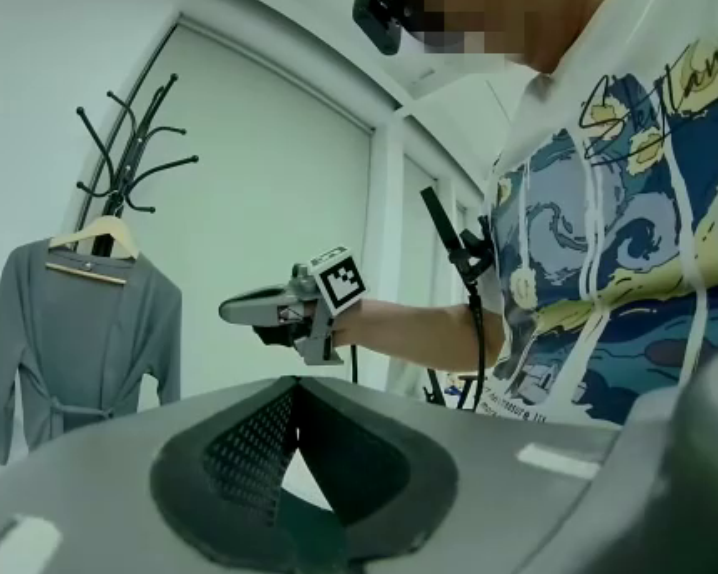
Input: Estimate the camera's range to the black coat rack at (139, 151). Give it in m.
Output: Roughly 0.452 metres.
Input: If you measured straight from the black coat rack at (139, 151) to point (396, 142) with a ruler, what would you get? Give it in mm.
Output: The distance is about 1656 millimetres.
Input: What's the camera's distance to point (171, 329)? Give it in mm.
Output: Depth: 500 millimetres.
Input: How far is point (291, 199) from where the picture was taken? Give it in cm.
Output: It's roughly 122.8 centimetres from the lens.
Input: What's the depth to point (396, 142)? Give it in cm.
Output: Looks like 168.3 centimetres.
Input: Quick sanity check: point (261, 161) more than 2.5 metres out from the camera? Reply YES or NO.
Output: NO
